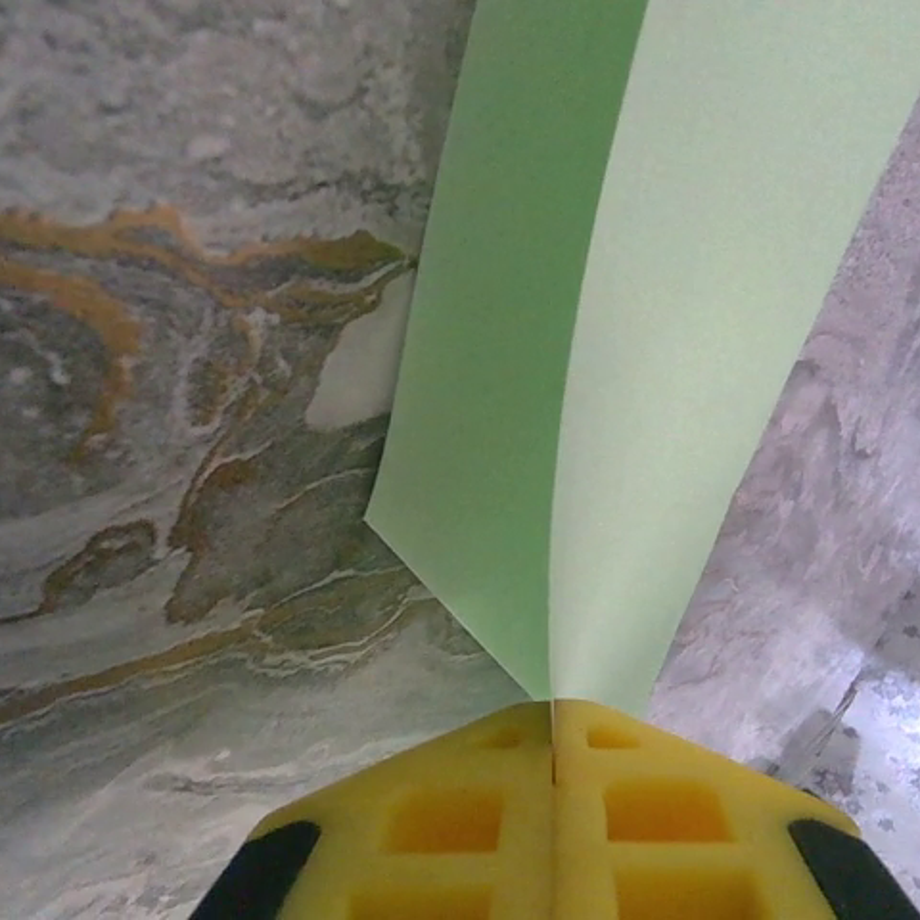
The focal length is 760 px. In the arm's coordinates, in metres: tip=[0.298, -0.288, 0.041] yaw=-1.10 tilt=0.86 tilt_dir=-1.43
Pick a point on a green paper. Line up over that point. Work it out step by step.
Green paper: at (658, 173)
Going straight down, the gripper lands at: (414, 630)
Error right in the image ≈ 0.026 m
Error up in the image ≈ 0.061 m
Image right, in the arm's axes = (cos(yaw), sin(yaw)) = (cos(-1.10), sin(-1.10)) = (0.454, -0.891)
Image up, in the arm's axes = (-sin(yaw), cos(yaw)) = (0.891, 0.454)
Move = error right · image right + error up · image up = 0.026 · (0.454, -0.891) + 0.061 · (0.891, 0.454) = (0.066, 0.005) m
New position = tip + move = (0.298, -0.288) + (0.066, 0.005) = (0.364, -0.283) m
Length of the move = √(0.066² + 0.005²) = 0.066 m
Lined up to begin with (within 0.02 m)? 0.066 ≥ 0.02, so no
